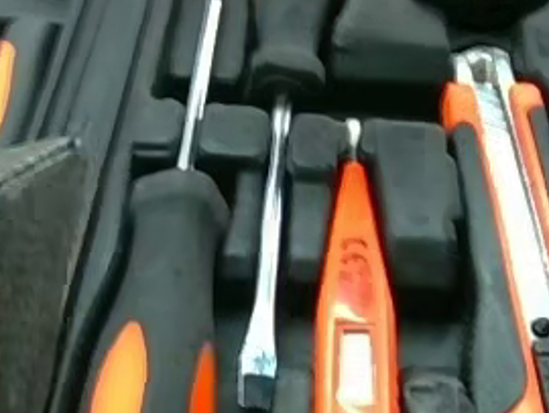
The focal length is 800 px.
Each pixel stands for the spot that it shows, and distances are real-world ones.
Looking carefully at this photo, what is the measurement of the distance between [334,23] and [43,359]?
6.96 inches

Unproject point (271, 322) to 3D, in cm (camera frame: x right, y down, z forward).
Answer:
(0.0, 2.5, 17.4)

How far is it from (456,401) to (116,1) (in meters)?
0.149

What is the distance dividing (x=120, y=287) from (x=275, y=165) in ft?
0.170

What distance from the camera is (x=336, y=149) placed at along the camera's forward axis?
8.03 inches

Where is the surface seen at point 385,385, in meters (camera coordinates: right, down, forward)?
(0.022, 0.036, 0.160)

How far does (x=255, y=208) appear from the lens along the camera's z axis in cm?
19.2

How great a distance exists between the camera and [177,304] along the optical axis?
16.6 centimetres

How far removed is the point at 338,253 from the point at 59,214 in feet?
0.328

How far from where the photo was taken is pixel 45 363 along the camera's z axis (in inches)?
3.40

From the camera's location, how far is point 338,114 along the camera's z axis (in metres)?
0.230

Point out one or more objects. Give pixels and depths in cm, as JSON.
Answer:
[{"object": "orange tester pen", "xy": [354, 401], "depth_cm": 15.7}, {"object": "utility knife", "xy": [543, 320], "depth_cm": 17.1}]

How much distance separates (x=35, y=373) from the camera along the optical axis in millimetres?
83

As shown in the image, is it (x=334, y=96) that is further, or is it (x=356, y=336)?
(x=334, y=96)

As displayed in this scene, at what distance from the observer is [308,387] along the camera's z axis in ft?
0.547

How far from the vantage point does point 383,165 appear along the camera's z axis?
0.650 ft

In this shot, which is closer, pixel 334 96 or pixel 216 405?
pixel 216 405
